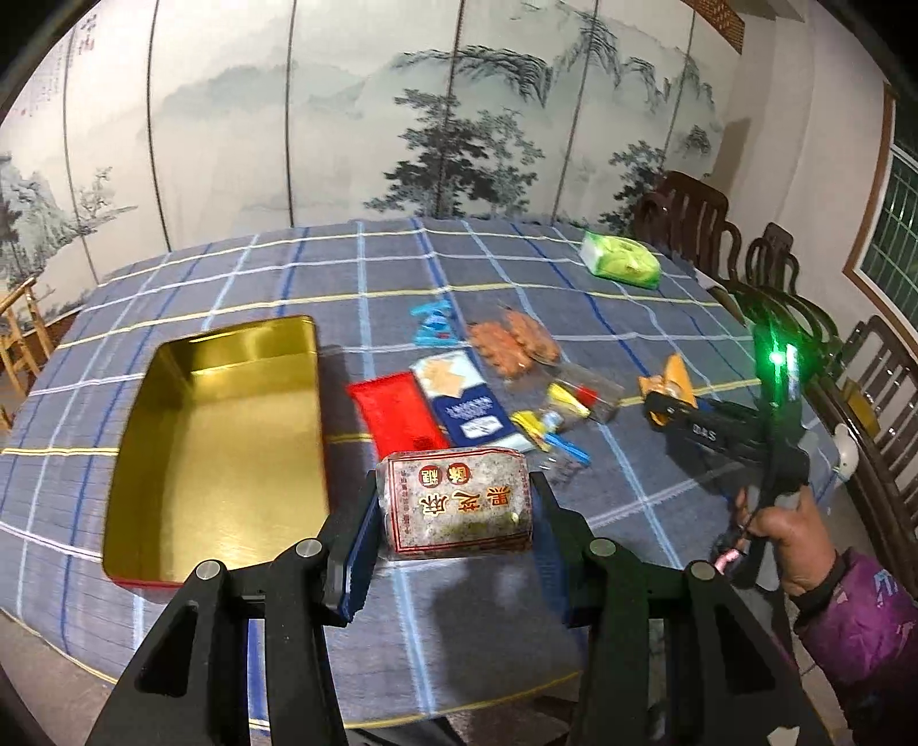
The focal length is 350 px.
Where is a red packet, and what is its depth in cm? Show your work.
Position in the image: (393, 405)
Edge pixels: (369, 429), (426, 404)
Span in the image = sqrt((426 - 369)^2 + (429 - 404)^2) = 62 px
Real span: about 5.2 cm
Distance from the camera = focal length * real span / span in the image = 350 * 5.2 / 62 = 29.4 cm
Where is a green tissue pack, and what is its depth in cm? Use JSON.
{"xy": [613, 257], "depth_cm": 52.3}
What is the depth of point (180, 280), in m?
0.432
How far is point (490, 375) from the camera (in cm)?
34.6
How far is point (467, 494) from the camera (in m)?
0.099
